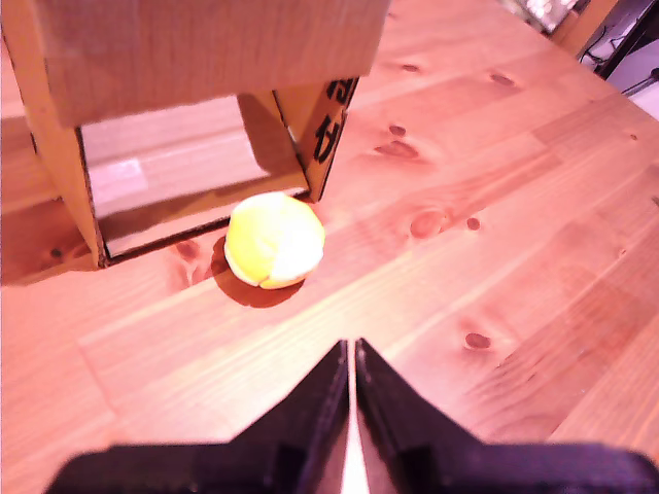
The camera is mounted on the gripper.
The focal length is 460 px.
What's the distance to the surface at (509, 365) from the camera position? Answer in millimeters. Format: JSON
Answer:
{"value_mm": 290}
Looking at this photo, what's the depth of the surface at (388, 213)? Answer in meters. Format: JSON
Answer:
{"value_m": 0.343}
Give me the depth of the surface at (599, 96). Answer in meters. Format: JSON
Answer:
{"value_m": 0.538}
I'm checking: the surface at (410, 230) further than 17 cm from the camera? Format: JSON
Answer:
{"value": true}
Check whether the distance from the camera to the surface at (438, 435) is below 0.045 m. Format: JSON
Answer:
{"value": false}
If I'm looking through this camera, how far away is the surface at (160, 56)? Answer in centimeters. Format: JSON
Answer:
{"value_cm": 17.6}
